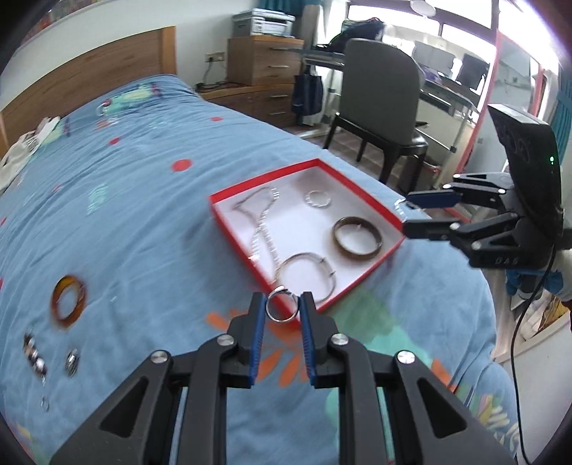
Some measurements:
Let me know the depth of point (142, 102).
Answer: 796 millimeters
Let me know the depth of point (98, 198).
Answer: 323 millimeters
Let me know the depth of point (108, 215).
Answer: 295 millimeters
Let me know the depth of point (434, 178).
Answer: 1125 millimeters
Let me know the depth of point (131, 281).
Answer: 224 millimeters
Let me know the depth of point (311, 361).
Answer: 75 millimeters
